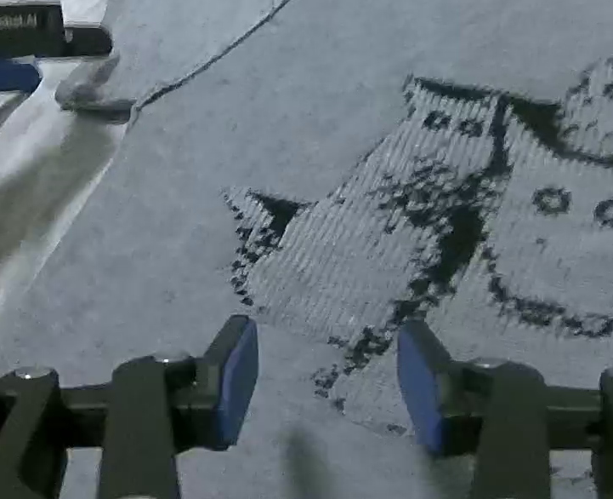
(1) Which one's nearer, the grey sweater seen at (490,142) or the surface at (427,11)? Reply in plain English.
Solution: Of the grey sweater seen at (490,142) and the surface at (427,11), the one in front from the camera's view is the grey sweater seen at (490,142).
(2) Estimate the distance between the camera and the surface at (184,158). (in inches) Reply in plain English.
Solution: Relative to the camera, the surface at (184,158) sits at a depth of 10.9 inches.
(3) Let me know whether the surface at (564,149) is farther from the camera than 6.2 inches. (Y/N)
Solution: Y
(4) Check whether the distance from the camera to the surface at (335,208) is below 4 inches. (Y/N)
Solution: N
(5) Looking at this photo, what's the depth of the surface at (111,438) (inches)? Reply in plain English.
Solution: As far as I can tell, the surface at (111,438) is 2.9 inches from the camera.
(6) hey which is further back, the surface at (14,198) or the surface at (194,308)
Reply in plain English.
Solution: Given the surface at (14,198) and the surface at (194,308), the farther one from the lens is the surface at (14,198).
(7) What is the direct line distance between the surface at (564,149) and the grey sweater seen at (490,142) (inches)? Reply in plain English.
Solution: A straight line from the surface at (564,149) to the grey sweater seen at (490,142) would be 1.1 inches long.
